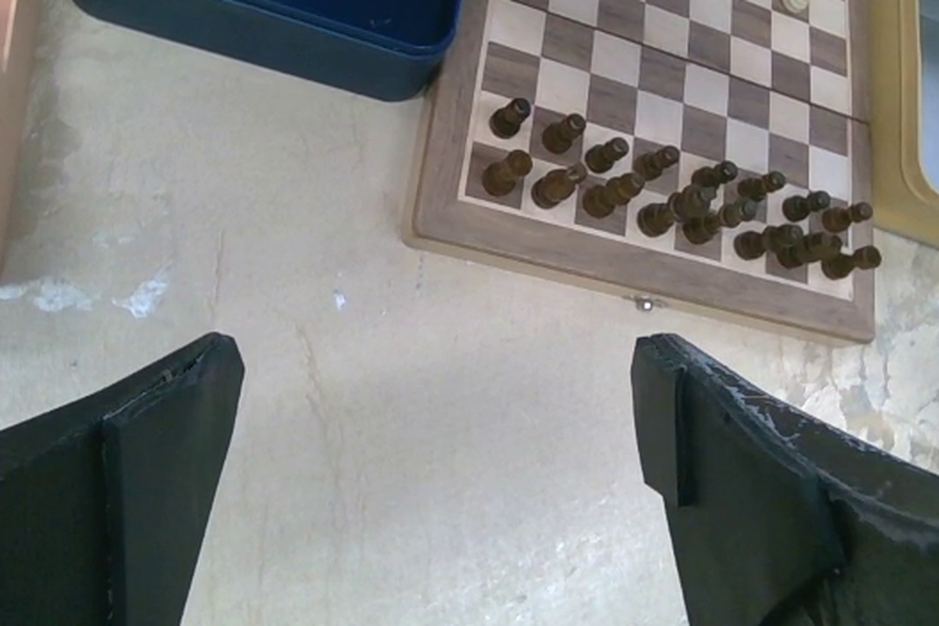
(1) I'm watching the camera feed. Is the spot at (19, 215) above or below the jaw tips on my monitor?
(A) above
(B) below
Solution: A
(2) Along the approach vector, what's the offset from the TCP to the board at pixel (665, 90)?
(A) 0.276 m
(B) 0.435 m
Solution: A
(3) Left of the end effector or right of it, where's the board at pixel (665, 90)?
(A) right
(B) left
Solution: A
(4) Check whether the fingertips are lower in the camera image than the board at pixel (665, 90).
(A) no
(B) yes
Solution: B
